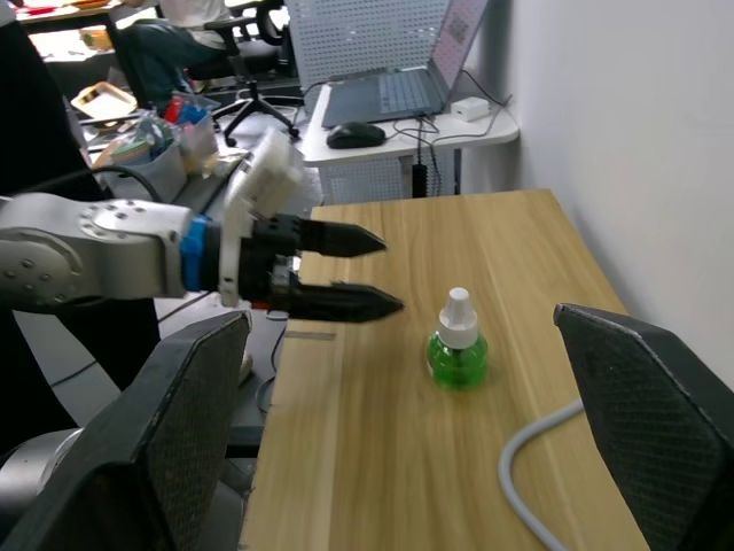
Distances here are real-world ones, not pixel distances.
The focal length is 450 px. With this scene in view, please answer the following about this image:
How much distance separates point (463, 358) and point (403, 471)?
0.298 feet

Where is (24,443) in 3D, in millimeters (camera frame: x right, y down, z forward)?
(-247, 121, 320)

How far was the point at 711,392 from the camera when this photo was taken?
2.55 inches

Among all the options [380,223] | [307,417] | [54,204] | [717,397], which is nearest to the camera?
[717,397]

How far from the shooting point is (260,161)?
26.0 cm

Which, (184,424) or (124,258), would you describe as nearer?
(184,424)

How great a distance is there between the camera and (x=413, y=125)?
0.89m

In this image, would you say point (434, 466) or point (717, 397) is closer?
point (717, 397)

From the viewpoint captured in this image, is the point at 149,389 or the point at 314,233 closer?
the point at 149,389

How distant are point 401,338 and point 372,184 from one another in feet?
2.62

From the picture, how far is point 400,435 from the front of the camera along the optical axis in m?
0.32

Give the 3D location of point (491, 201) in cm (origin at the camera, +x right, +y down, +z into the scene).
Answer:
(16.0, -9.5, 57.8)

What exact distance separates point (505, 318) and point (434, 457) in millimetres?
151

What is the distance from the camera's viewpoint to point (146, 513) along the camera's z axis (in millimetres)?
60

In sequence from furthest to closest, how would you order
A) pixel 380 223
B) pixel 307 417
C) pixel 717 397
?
pixel 380 223
pixel 307 417
pixel 717 397

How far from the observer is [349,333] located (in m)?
0.41

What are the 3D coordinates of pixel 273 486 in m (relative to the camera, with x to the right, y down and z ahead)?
(-0.063, 0.141, 0.299)

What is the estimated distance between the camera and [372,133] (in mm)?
846

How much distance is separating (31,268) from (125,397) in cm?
24.0

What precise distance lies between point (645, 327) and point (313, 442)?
280mm

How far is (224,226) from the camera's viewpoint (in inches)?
11.01

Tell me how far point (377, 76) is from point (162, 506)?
1.26 m

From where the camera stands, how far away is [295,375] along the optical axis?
37.5 cm
